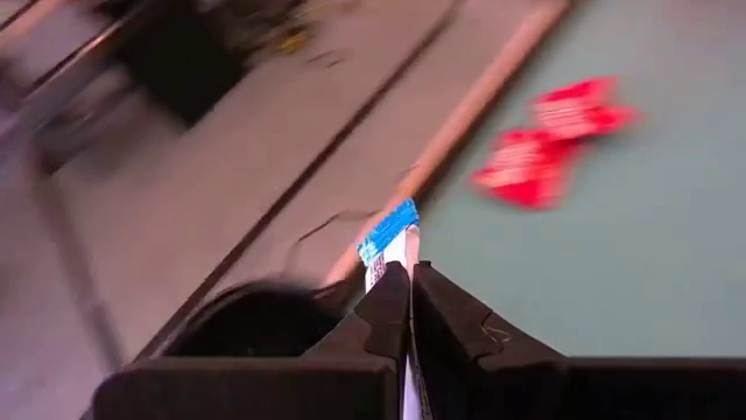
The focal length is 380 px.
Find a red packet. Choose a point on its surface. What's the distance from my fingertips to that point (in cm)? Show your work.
Where the fingertips would meet: pixel (411, 280), depth ~ 11.0 cm
Red packet: pixel (525, 175), depth ~ 35.4 cm
Forward = object depth - fingertip depth = 35.4 - 11.0 = 24.4 cm
Right of the fingertips ~ 13.0 cm
Down from the fingertips ~ -5.5 cm
Distance = sqrt(forward**2 + right**2 + down**2) = sqrt(24.4**2 + 13.0**2 + (-5.5)**2) = 28.2 cm
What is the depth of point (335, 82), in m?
2.086
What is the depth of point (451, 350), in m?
0.067
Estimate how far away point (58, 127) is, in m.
2.552
